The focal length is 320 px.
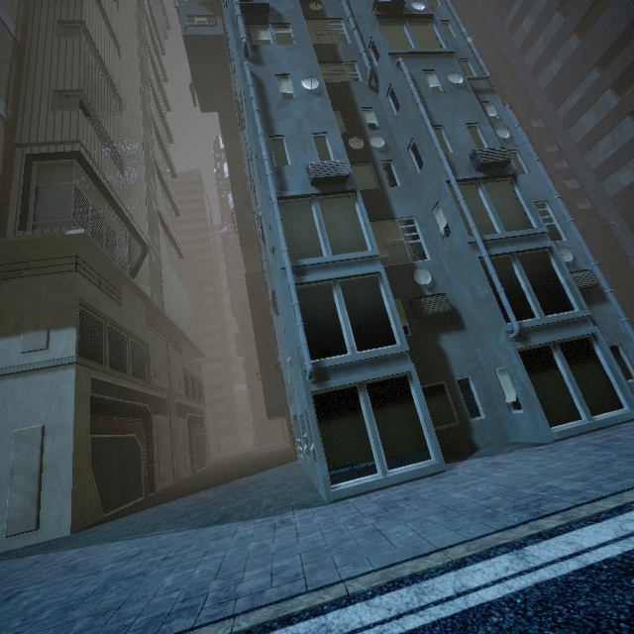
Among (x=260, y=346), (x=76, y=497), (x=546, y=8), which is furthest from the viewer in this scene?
(x=546, y=8)

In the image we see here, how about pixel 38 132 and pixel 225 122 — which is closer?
pixel 38 132

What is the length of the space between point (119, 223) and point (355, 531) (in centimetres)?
2353

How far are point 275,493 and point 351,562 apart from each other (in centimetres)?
640

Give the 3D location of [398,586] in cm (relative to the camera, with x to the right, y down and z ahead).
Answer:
(89, 294, 345)

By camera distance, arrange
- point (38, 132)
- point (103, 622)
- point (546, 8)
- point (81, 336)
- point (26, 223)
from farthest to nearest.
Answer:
point (546, 8) → point (38, 132) → point (26, 223) → point (81, 336) → point (103, 622)

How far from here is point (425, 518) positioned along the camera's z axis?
502 cm

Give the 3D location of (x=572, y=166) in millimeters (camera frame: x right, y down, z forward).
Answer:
(21551, -12679, 26781)

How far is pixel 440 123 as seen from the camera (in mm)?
11914

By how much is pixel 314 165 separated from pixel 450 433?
927 centimetres

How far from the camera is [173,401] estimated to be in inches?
945

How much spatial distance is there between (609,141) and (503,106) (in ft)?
55.9

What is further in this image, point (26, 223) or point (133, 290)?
point (133, 290)

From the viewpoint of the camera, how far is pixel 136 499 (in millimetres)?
15953

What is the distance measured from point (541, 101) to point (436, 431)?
34098 mm

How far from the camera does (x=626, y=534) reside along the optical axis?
3.41m

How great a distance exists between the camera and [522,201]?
1115 centimetres

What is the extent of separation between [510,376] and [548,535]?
619 centimetres

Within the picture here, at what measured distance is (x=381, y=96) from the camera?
14.0 metres

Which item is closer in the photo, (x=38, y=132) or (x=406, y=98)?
(x=406, y=98)

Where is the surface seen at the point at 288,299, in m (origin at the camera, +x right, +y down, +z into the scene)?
(-0.78, -0.48, 8.72)

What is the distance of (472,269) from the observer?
1010 centimetres

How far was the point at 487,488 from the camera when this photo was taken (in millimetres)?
5762
